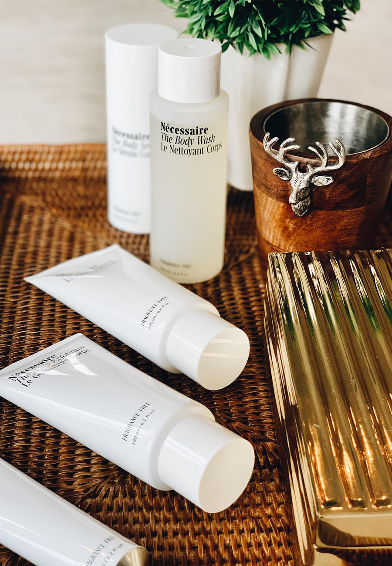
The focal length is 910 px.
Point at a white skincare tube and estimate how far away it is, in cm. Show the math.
Location: (149, 315)
Edge pixels: (59, 264), (244, 366)
Size in pixels = sqrt((244 - 59)^2 + (366 - 264)^2) = 211 px
Real size: about 13.8 cm
Depth = focal length * real size / size in pixels = 910 * 13.8 / 211 = 59.5 cm
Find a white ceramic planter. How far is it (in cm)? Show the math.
Location: (265, 92)
Edge pixels: (229, 182), (324, 35)
Size in pixels = sqrt((324 - 229)^2 + (182 - 35)^2) = 175 px
Real size: about 13.4 cm
Depth = focal length * real size / size in pixels = 910 * 13.4 / 175 = 69.7 cm
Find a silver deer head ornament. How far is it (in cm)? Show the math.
Location: (305, 176)
Edge pixels: (265, 134), (322, 186)
Size in pixels = sqrt((322 - 265)^2 + (186 - 134)^2) = 77 px
Real size: about 5.0 cm
Depth = focal length * real size / size in pixels = 910 * 5.0 / 77 = 59.1 cm
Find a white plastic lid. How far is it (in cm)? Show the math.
Location: (205, 462)
Edge pixels: (169, 434), (243, 490)
Size in pixels = sqrt((243 - 169)^2 + (490 - 434)^2) = 93 px
Real size: about 5.1 cm
Depth = focal length * real size / size in pixels = 910 * 5.1 / 93 = 49.9 cm
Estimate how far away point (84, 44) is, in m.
0.766
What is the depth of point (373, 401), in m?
0.515
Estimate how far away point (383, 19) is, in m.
0.763
